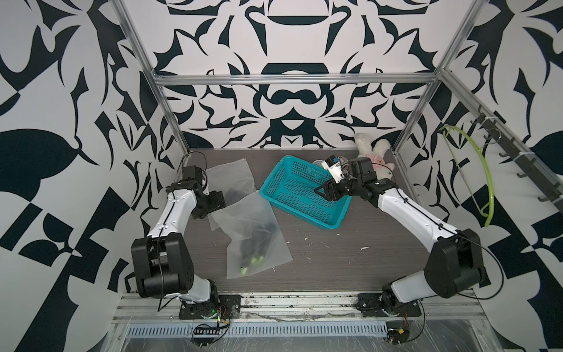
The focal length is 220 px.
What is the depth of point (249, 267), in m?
0.81
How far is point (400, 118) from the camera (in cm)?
112.7
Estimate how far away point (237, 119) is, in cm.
111.1
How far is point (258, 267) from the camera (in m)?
0.82
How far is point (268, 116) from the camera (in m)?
1.11
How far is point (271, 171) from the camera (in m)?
0.99
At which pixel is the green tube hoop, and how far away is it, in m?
(450, 127), 0.851 m
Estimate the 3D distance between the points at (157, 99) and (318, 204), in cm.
85.7
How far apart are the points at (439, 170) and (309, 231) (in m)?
0.61
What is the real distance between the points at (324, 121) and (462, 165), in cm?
59.6
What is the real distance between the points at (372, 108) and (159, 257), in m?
1.05
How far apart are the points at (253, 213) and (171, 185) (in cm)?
40.8
